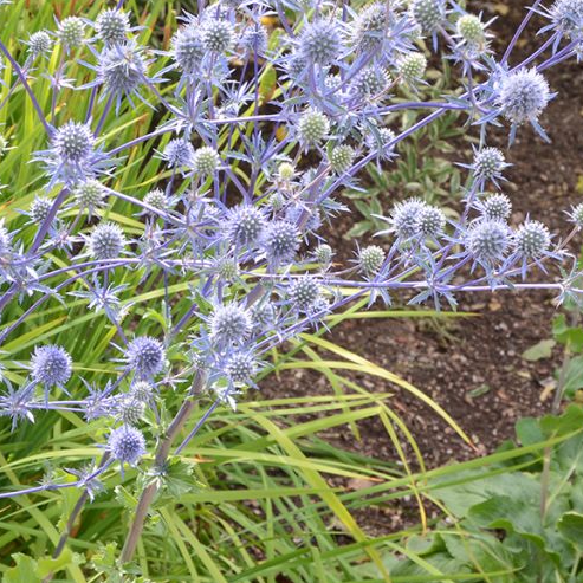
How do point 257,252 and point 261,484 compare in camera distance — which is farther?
point 261,484

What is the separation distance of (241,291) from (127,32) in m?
0.71

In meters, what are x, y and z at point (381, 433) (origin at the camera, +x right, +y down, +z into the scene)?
(0.25, 0.39, 4.02)

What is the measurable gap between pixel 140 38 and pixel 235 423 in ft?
3.24

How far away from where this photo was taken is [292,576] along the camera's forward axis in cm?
317

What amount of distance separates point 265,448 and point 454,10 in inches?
60.5

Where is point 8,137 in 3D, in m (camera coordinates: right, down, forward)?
(-0.62, -0.34, 3.14)

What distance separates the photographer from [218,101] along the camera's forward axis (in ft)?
11.3

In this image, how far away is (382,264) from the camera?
6.86 feet

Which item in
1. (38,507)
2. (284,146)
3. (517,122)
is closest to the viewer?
(517,122)

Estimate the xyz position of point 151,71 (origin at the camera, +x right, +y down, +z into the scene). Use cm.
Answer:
(-36, -57, 372)

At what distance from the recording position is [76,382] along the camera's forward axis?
9.64ft

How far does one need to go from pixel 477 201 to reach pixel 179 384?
793 mm

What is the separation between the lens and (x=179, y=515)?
3.01 metres

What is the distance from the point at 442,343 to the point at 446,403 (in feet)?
0.94

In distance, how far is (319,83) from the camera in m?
1.92

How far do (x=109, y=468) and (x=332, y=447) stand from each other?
1316 mm

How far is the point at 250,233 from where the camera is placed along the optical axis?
192cm

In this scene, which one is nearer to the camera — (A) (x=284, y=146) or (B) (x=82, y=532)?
(A) (x=284, y=146)

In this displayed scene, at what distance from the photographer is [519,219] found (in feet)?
15.3

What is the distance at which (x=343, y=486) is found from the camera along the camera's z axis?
3722 mm

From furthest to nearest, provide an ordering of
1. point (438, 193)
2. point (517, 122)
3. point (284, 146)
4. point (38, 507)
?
1. point (438, 193)
2. point (38, 507)
3. point (284, 146)
4. point (517, 122)

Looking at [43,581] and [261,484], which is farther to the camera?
[261,484]
